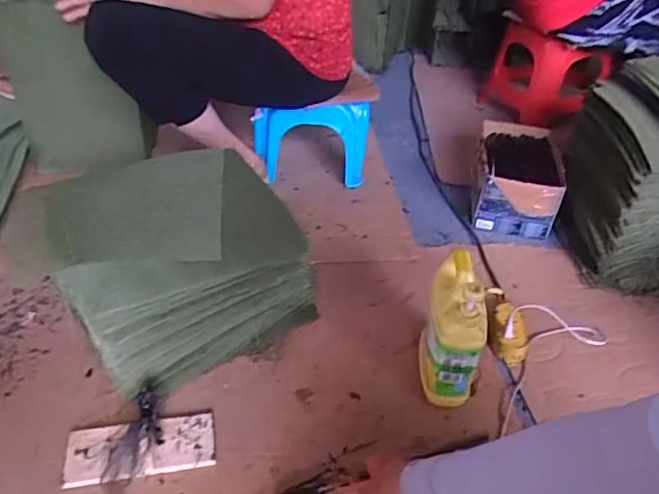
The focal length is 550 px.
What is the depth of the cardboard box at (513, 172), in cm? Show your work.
Edge pixels: (520, 124), (520, 238)
True span: about 27.3 cm
Apparent span = 238 - 124 = 114 px
Distance = focal length * true span / apparent span = 550 * 27.3 / 114 = 131.7 cm
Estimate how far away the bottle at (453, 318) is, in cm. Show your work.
Edge pixels: (468, 251), (434, 405)
True span: about 24.1 cm
Apparent span = sqrt((468 - 434)^2 + (405 - 251)^2) = 158 px
Distance = focal length * true span / apparent span = 550 * 24.1 / 158 = 83.9 cm
